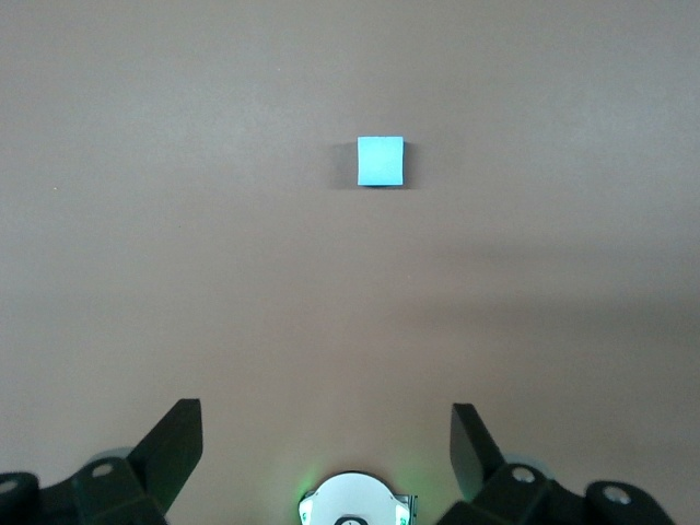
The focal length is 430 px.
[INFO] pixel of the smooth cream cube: not in this picture
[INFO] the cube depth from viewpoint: 54.9 cm
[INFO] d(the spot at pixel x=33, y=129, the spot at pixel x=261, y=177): 34.7 cm
